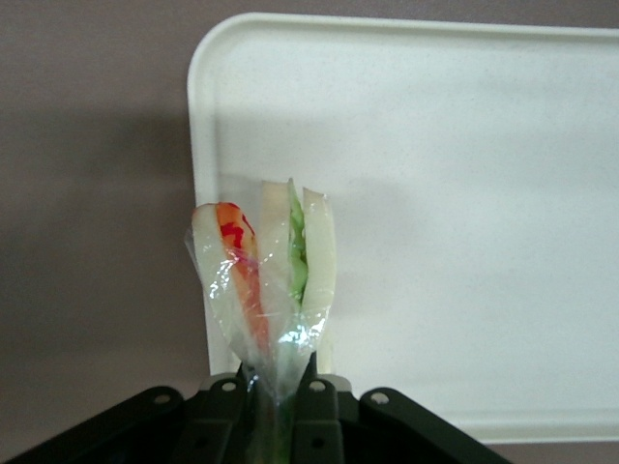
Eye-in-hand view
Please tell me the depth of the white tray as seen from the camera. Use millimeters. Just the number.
213
